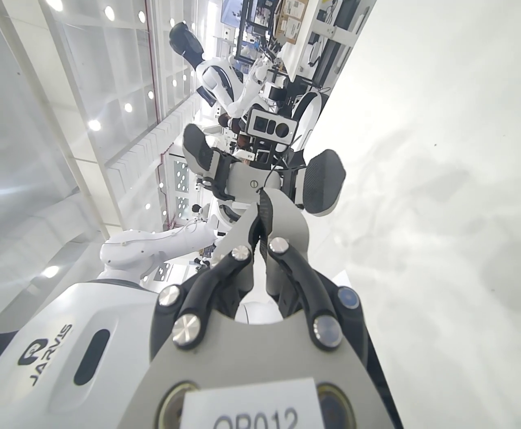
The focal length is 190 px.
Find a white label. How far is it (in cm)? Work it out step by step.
Location: (290, 404)
Edges: (183, 403), (318, 403)
Apparent size = 318 − 183 = 135 px
Physical size ≈ 3.4 cm
Depth = focal length × physical size / apparent size = 190 × 3.4 / 135 = 4.8 cm
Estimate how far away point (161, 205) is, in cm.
578.7
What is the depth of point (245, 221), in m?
0.108
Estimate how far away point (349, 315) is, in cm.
6.7
